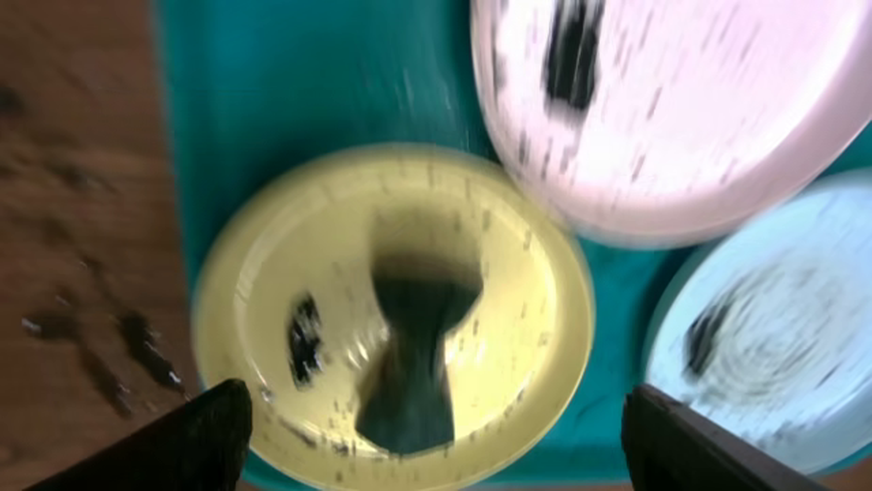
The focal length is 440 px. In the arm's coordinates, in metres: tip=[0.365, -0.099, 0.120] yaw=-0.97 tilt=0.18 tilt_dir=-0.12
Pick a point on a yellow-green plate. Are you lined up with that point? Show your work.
Yellow-green plate: at (274, 274)
Going straight down, the gripper lands at: (405, 237)
Gap right in the image ~ -0.062 m
Gap up in the image ~ -0.017 m
Image right, in the arm's axes = (cos(yaw), sin(yaw)) = (cos(-0.97), sin(-0.97)) = (0.565, -0.825)
Image up, in the arm's axes = (-sin(yaw), cos(yaw)) = (0.825, 0.565)
Move = gap right * image right + gap up * image up = -0.062 * (0.565, -0.825) + (-0.017) * (0.825, 0.565) = (-0.049, 0.042) m
Target = tip + move = (0.365, -0.099) + (-0.049, 0.042) = (0.316, -0.057) m
Distance to move = sqrt((-0.049)**2 + 0.042**2) = 0.065 m
Lined up (within 0.02 m)? 0.065 >= 0.02, so no
